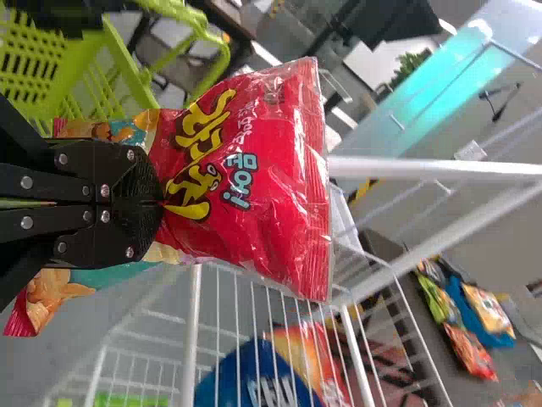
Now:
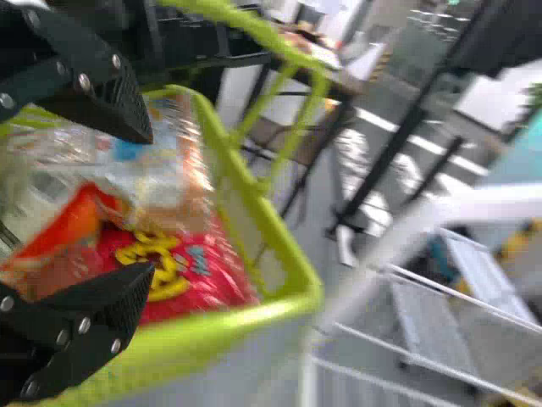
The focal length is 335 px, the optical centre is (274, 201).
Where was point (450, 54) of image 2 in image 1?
[343, 12]
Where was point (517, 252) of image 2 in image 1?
[363, 196]
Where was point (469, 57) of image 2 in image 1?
[356, 22]
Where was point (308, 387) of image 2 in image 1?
[194, 273]
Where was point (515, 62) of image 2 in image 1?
[388, 37]
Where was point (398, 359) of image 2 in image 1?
hidden
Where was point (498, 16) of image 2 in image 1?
out of view
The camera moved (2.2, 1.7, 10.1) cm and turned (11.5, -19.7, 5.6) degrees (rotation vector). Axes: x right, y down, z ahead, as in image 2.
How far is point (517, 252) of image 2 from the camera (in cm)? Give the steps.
Match in image 1: (363, 196)
Lens distortion: small
Corrected for the turn = (363, 196) rotated by (-11.5, 19.7, -5.6) degrees = (510, 253)
Parallax in x = 510 − 517 = -7 px, too small to triangulate
Depth by eye ≈ 166.4 cm
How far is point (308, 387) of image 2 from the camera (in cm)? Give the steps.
Match in image 1: (194, 273)
Lens distortion: small
Corrected for the turn = (194, 273) rotated by (-11.5, 19.7, -5.6) degrees = (321, 348)
Parallax in y = 348 − 387 = -39 px
Pixels from centre = 348 − 201 = 147 px
Depth = (focal length × move down − pixels from centre × move ahead) / parallax = (335 × 1.7 − 147 × 10.1) / (-39) = (569.5 − 1484.7) / (-39) = -915.2 / (-39) = 23.5 cm
